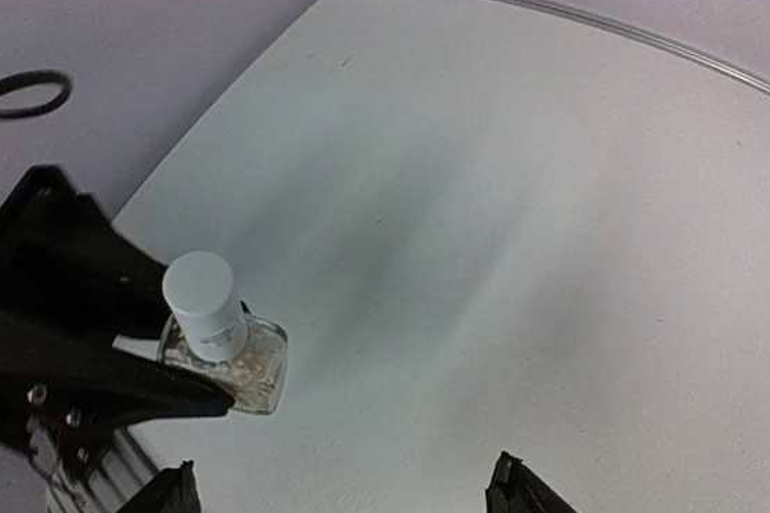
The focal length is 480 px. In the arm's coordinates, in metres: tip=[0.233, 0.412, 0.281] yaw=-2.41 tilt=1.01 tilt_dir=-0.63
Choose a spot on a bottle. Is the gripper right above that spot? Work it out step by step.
Bottle: at (234, 361)
Where the gripper would land: (465, 488)
Error right in the picture ≈ -0.034 m
Error up in the picture ≈ 0.031 m
Picture right, in the arm's axes = (cos(yaw), sin(yaw)) = (cos(-2.41), sin(-2.41)) = (-0.744, -0.668)
Picture up, in the arm's axes = (-sin(yaw), cos(yaw)) = (0.668, -0.744)
Move = error right × picture right + error up × picture up = -0.034 × (-0.744, -0.668) + 0.031 × (0.668, -0.744) = (0.046, 0.000) m
New position = tip + move = (0.233, 0.412) + (0.046, 0.000) = (0.279, 0.412) m
Distance to move = √(0.046² + 0.000²) = 0.046 m
Lined up (within 0.02 m)? 0.046 ≥ 0.02, so no
